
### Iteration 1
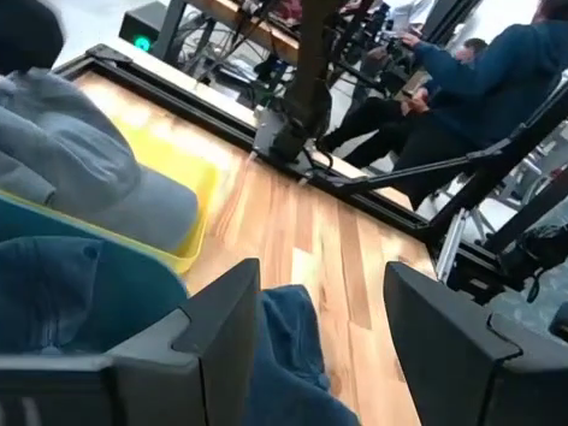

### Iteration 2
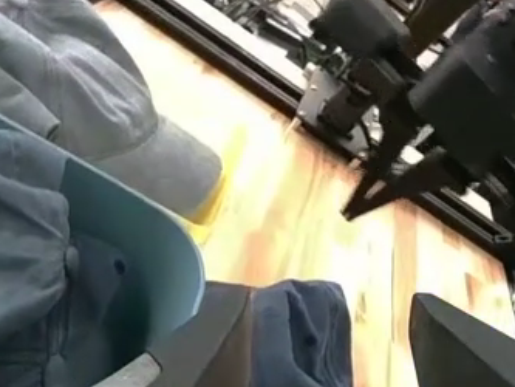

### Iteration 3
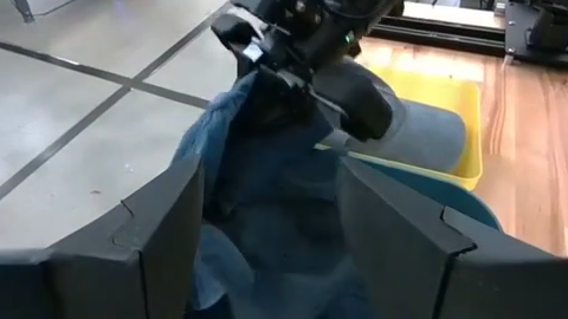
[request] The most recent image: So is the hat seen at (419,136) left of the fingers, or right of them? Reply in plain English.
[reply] Right.
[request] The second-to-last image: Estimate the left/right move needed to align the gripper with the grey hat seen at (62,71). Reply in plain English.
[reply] Roughly 187 millimetres left for the grey hat seen at (62,71).
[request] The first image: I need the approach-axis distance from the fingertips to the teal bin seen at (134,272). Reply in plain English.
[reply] 161 millimetres.
